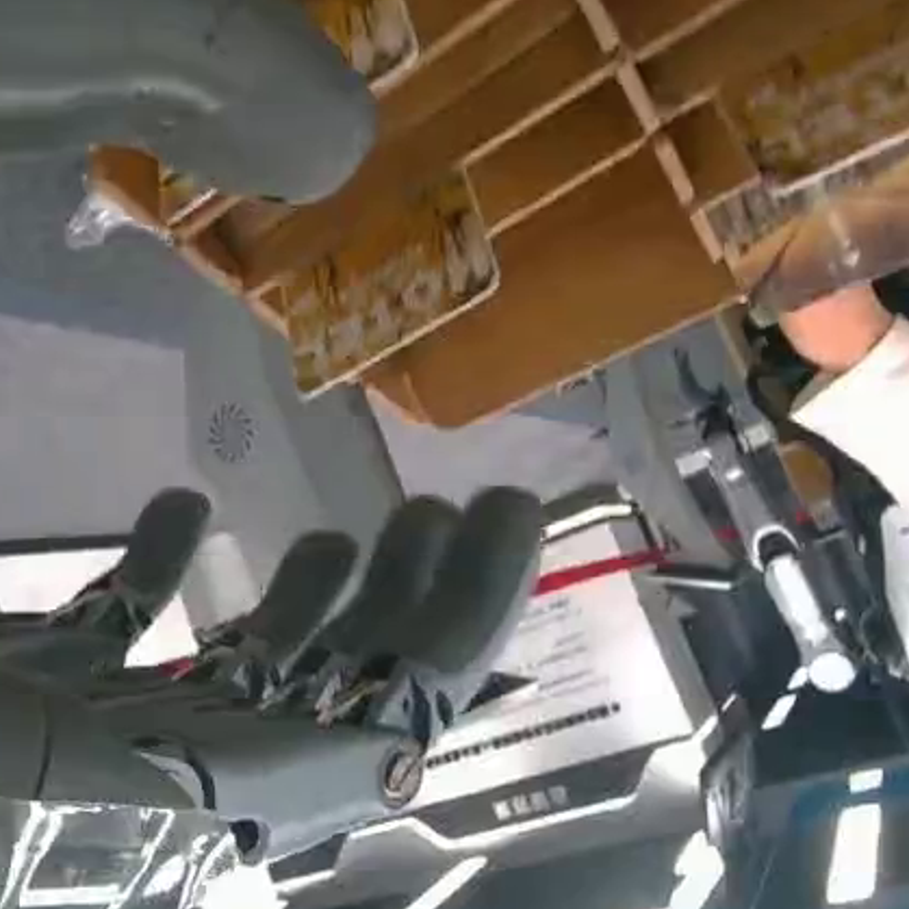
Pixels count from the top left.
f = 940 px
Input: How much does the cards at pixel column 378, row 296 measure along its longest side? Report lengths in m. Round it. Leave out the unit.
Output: 0.05
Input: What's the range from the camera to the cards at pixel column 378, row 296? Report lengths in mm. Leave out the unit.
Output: 220
